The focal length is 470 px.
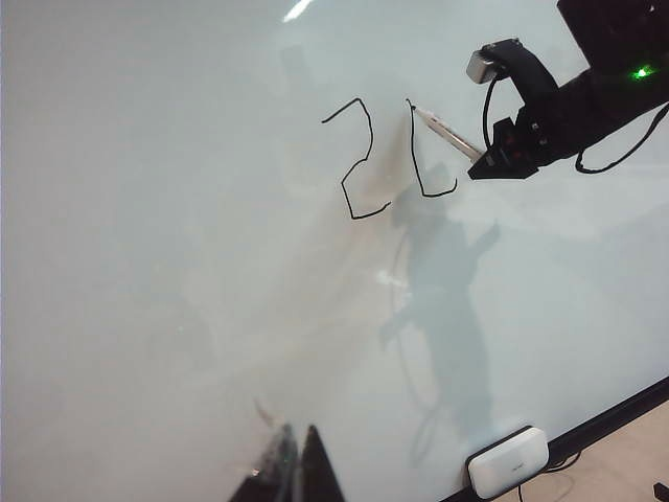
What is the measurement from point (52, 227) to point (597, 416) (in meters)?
0.813

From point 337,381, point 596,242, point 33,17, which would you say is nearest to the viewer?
point 33,17

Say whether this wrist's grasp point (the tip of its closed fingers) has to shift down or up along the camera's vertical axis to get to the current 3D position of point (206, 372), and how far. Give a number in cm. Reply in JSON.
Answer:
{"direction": "down", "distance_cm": 10.1}

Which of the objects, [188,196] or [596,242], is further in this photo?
[596,242]

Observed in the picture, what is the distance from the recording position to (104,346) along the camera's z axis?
0.506 meters

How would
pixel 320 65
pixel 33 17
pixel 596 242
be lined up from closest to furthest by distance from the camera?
1. pixel 33 17
2. pixel 320 65
3. pixel 596 242

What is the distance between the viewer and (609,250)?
73.0 cm

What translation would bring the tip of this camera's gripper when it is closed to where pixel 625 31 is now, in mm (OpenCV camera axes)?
(219, -202, 259)

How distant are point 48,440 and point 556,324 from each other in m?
0.672

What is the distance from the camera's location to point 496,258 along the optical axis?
66.0 centimetres

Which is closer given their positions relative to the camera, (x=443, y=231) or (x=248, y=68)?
(x=248, y=68)

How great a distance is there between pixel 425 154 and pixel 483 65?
0.163 metres

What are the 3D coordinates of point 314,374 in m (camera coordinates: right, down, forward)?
(-0.037, 0.153, 0.593)

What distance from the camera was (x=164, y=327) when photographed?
52.5 centimetres

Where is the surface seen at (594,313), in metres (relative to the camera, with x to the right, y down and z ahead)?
(0.388, 0.094, 0.738)

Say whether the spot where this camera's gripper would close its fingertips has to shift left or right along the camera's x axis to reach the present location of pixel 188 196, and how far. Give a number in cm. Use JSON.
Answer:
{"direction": "left", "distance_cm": 15.8}

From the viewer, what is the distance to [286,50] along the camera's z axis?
0.525 m

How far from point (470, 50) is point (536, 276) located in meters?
0.325

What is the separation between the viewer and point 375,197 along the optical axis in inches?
23.03

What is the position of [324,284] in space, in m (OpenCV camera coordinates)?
(-0.023, 0.040, 0.580)

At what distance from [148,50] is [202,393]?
0.374 meters

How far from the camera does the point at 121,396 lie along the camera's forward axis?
520 mm

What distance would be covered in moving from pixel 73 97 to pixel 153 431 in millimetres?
363

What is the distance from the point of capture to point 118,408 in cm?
52.0

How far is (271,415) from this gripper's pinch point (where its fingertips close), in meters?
0.519

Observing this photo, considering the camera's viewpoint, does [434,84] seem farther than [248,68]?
Yes

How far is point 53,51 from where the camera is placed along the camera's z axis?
0.455 meters
